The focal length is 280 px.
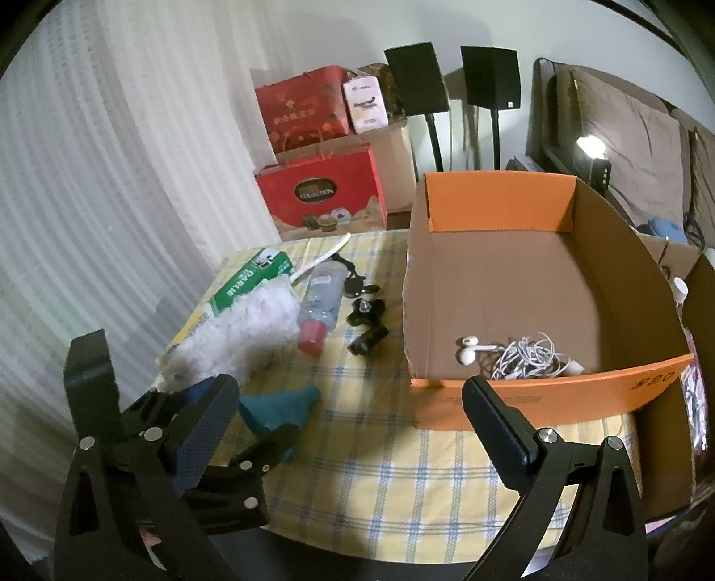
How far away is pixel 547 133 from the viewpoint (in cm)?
68.4

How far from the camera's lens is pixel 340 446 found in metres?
0.212

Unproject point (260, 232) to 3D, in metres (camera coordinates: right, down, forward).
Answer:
(-0.216, -0.154, 0.626)

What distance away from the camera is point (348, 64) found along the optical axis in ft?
2.475

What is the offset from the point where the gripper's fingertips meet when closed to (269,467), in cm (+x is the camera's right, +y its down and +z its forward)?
(-5.0, 6.6, 0.7)

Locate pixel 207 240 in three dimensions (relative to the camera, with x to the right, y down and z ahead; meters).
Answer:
(-0.270, -0.106, 0.462)

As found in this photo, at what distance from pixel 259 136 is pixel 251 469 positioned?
30.48 inches

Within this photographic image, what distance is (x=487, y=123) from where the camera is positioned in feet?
2.615

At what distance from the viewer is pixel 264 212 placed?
2.036 feet

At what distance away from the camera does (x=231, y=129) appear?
1.577 feet

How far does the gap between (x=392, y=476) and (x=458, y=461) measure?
2.13 inches

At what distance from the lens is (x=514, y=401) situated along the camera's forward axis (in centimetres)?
13.7

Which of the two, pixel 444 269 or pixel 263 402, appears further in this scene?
pixel 444 269

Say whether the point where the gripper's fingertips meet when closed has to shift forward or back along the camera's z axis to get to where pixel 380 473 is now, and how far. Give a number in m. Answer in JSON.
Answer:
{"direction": "forward", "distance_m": 0.057}

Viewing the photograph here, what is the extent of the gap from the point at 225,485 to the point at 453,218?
1.291 ft

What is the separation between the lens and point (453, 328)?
26.6 centimetres

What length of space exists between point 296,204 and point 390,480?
2.248ft

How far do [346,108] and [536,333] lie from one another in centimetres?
70.4

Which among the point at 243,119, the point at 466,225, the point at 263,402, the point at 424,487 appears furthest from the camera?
the point at 243,119

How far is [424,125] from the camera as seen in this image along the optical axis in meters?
0.857

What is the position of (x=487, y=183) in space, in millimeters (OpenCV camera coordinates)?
(183, -152, 313)

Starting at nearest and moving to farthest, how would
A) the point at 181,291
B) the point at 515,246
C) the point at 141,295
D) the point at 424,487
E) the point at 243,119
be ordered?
the point at 424,487 < the point at 515,246 < the point at 141,295 < the point at 181,291 < the point at 243,119

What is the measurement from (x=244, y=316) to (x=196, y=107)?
0.457 metres

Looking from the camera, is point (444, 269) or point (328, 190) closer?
point (444, 269)

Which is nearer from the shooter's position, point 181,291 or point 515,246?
point 515,246

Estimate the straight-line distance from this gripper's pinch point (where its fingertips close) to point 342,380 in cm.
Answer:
13.9

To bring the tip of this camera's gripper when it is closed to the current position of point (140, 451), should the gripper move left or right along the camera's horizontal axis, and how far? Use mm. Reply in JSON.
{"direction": "left", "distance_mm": 60}
